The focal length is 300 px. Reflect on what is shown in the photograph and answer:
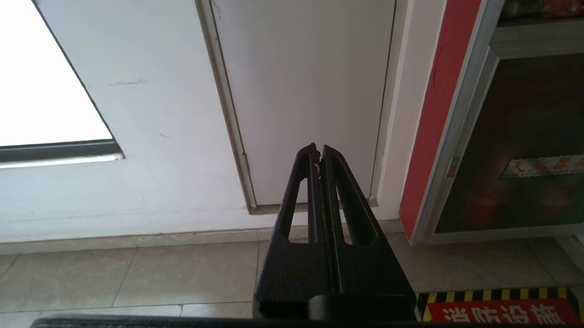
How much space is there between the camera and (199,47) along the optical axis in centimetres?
87.2

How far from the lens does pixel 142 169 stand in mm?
1176

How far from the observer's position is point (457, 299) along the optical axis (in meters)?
1.176

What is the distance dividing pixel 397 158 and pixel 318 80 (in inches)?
17.21

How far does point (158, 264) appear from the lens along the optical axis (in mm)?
1386

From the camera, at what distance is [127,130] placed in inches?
41.66

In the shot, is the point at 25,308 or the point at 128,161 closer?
the point at 128,161

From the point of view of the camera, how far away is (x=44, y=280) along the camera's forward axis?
1382 mm

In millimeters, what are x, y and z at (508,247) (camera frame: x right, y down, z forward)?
(944, 380, 1325)

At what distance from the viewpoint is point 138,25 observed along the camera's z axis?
832mm

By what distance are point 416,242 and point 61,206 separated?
1.553 meters

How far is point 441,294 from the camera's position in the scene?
119.2cm

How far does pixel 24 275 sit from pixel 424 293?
6.066 feet

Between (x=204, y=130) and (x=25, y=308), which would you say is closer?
(x=204, y=130)

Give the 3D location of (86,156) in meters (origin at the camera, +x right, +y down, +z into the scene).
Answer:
(-0.838, -0.026, 1.164)

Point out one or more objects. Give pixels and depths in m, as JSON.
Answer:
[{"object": "hazard-striped floor marking", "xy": [497, 310], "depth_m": 1.132}]

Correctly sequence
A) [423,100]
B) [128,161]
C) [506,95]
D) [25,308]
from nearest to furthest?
[506,95] < [423,100] < [128,161] < [25,308]

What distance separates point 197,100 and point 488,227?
1.176m
